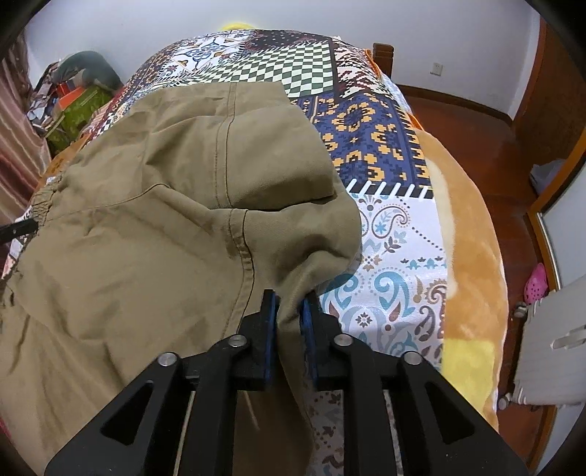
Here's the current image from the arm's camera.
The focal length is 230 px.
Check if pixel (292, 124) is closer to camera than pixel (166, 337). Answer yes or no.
No.

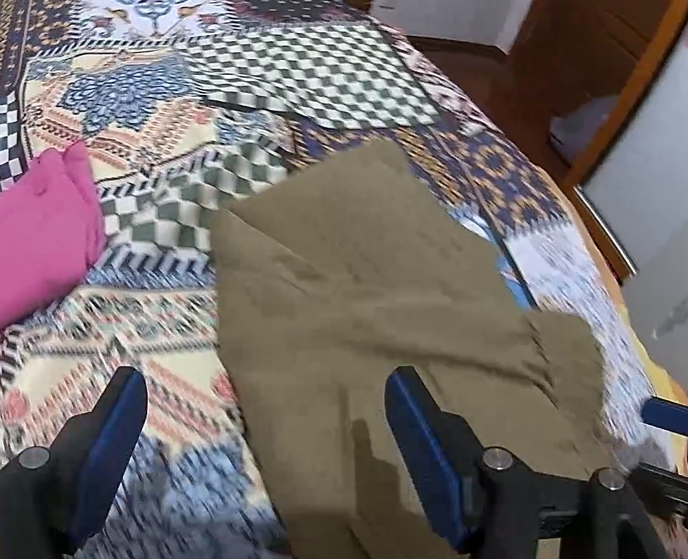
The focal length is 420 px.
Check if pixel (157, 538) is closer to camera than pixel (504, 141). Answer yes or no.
Yes.

